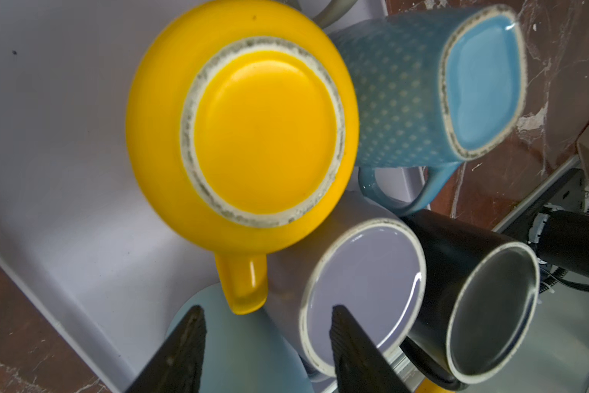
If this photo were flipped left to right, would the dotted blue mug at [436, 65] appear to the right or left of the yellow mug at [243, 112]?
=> left
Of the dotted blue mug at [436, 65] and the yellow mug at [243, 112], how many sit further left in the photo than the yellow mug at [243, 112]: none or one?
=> none
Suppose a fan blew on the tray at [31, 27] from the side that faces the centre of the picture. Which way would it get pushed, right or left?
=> left
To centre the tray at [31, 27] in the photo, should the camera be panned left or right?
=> left
